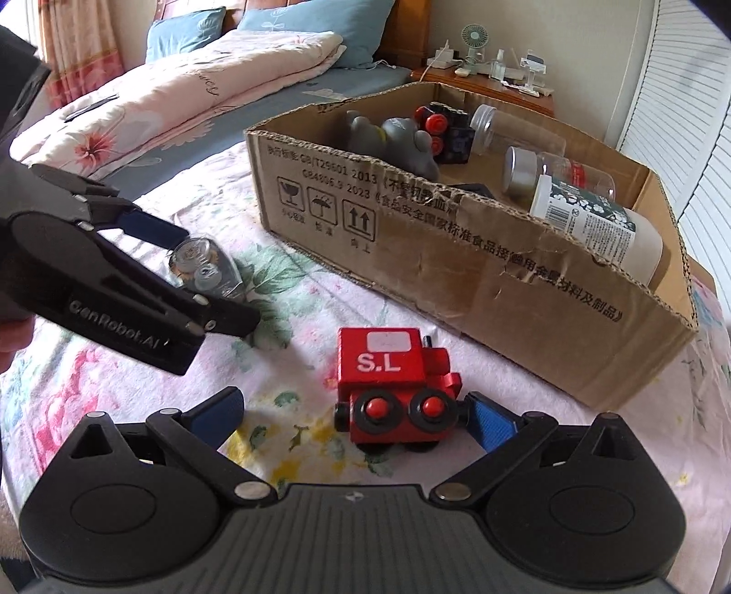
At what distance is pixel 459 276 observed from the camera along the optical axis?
0.482 feet

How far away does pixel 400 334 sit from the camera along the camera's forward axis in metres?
0.143

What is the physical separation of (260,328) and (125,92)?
83.1 centimetres

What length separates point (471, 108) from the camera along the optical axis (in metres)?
0.294

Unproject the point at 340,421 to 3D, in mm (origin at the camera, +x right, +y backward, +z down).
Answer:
(-6, -130, 42)

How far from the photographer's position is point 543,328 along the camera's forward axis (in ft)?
0.435

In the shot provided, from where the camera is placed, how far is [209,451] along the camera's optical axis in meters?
0.068

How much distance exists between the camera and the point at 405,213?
14.4 centimetres

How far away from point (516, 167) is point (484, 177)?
1.89 inches

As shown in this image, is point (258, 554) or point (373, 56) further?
point (373, 56)

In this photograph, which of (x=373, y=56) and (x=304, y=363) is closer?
(x=304, y=363)

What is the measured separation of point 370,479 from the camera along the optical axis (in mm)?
130

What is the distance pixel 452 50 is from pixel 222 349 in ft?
4.277

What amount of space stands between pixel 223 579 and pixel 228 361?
139mm

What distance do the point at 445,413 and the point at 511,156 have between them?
20.3 centimetres

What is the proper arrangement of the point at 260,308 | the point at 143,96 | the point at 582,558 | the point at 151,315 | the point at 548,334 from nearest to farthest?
1. the point at 582,558
2. the point at 151,315
3. the point at 548,334
4. the point at 260,308
5. the point at 143,96

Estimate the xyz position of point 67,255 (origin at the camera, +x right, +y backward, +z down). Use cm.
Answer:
(-9.7, -8.4, -2.0)

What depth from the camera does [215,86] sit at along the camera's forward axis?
60.4 cm

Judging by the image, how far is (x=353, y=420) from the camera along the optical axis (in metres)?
0.120

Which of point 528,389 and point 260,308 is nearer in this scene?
point 528,389

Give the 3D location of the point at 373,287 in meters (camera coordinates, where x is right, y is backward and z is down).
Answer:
(0.011, -0.192, -0.015)

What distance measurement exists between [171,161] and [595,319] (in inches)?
24.99

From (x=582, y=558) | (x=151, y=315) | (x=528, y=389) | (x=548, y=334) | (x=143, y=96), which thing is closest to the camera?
(x=582, y=558)
